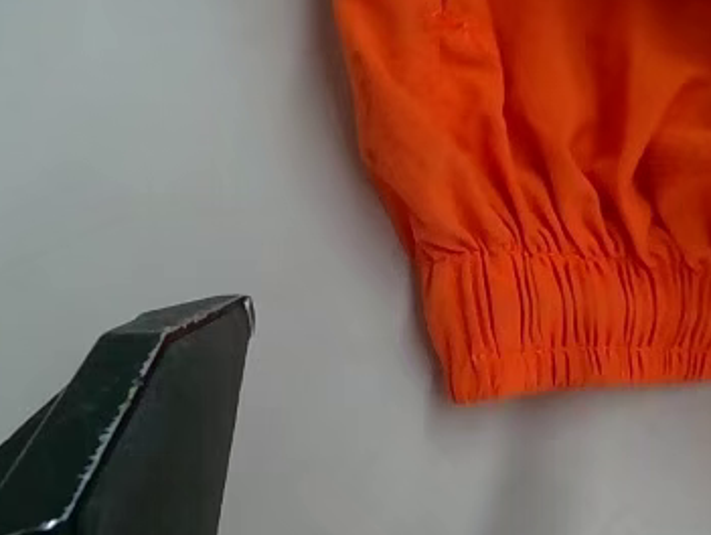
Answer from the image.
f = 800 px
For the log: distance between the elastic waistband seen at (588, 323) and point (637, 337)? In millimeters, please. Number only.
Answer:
10
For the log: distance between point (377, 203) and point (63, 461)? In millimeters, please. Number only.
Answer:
97
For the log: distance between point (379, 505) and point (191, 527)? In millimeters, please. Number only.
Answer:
69
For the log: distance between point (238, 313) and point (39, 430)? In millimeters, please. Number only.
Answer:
37
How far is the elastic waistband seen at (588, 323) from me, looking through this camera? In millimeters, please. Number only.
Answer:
144
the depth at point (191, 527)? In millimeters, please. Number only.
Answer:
79
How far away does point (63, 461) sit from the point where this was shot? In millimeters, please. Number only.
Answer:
63
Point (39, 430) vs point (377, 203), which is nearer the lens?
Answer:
point (39, 430)
